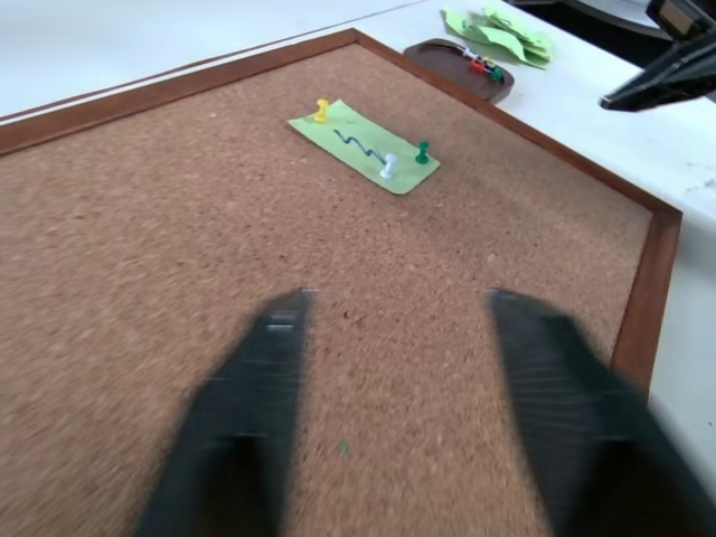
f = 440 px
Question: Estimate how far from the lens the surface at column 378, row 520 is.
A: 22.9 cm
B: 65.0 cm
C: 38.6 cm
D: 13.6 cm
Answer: D

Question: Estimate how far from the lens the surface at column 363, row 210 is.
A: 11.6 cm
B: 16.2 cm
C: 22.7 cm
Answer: C

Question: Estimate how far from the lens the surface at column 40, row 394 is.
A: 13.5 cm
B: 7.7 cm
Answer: A

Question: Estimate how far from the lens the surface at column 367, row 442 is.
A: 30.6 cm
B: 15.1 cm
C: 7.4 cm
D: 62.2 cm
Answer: B

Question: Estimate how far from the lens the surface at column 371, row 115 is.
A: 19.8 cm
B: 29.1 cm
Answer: B

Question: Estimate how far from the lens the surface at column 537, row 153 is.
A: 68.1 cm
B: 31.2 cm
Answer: B

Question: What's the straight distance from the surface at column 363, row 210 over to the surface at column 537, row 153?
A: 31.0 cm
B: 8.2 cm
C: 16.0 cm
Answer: C

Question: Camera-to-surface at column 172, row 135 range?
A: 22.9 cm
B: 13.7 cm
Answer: A

